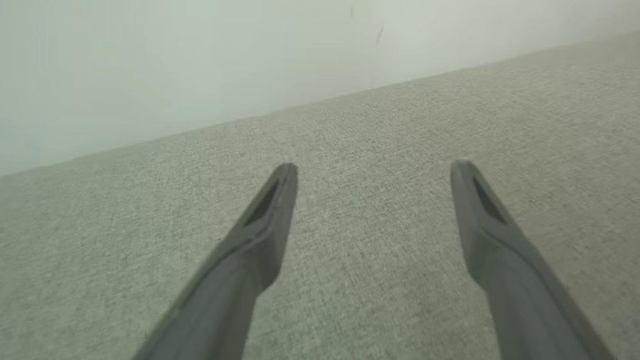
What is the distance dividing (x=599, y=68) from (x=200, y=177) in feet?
0.989

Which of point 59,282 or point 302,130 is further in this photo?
point 302,130

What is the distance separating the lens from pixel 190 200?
0.629 feet

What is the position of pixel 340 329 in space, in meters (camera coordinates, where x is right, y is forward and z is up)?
(0.007, 0.121, -0.047)

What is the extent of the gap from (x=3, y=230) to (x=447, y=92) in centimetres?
27.3

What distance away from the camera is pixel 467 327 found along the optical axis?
114 millimetres

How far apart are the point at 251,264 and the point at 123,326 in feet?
0.265

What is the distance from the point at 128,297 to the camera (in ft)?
0.480

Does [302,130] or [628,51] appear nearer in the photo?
[302,130]

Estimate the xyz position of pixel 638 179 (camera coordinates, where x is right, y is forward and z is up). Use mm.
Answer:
(146, 153, 0)

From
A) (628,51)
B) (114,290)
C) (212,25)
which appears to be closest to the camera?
(114,290)

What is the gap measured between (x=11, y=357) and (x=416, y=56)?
47.2 cm

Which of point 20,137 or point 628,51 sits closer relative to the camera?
point 628,51

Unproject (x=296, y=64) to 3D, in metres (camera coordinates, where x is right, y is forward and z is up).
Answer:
(-0.027, 0.441, 0.136)

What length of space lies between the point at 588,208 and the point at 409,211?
0.248 feet

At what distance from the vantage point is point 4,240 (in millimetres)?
192

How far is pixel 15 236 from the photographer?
19.3 centimetres

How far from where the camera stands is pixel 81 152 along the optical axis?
418 millimetres

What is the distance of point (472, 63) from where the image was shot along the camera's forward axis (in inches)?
20.17

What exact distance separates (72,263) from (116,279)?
27 millimetres

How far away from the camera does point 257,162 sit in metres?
0.213

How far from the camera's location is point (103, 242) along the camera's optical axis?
17.6cm

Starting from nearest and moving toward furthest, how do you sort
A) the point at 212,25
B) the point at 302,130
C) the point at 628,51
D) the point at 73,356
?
1. the point at 73,356
2. the point at 302,130
3. the point at 628,51
4. the point at 212,25
